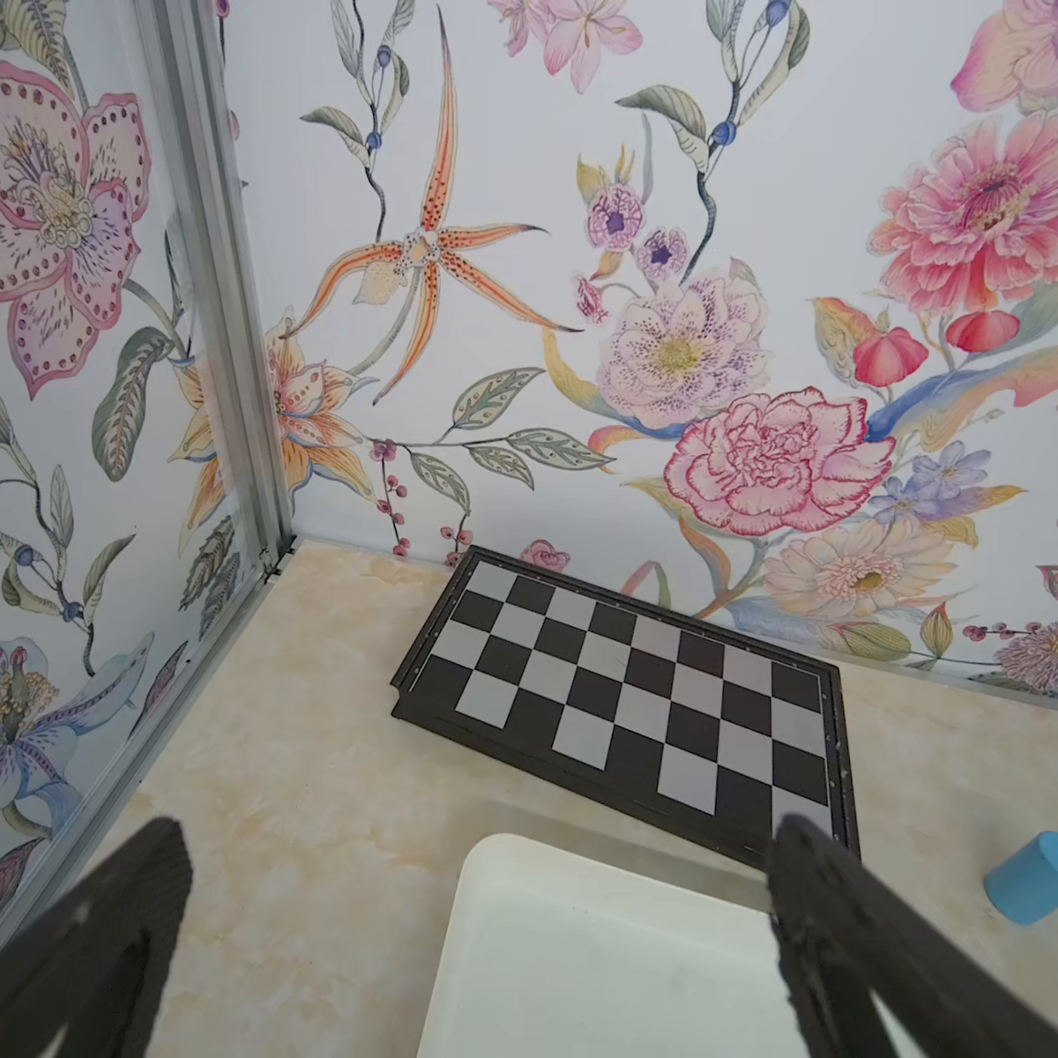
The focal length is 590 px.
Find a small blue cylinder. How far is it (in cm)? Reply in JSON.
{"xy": [1045, 872], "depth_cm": 35.0}
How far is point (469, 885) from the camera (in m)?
0.356
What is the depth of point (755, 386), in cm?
43.6
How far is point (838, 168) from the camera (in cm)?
35.4
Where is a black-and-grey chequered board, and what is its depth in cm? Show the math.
Location: (674, 718)
Opposite edges: (418, 638), (850, 784)
Size in the image = sqrt((850 - 418)**2 + (784 - 638)**2) = 456 px
Real size ~ 31.2 cm
Distance = focal length * real size / size in the image = 590 * 31.2 / 456 = 40.4 cm
